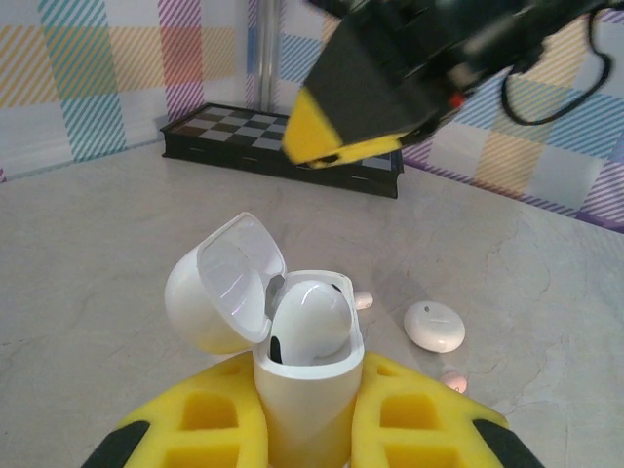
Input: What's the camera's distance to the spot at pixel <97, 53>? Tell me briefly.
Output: The distance from the camera to the spot at pixel <97, 53> is 52.6 cm.
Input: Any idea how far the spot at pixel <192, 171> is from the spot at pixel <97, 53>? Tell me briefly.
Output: Between the spot at pixel <192, 171> and the spot at pixel <97, 53>, the distance is 20.5 cm.
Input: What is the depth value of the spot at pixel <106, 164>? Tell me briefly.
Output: From where the picture was taken, the spot at pixel <106, 164> is about 53.8 cm away.
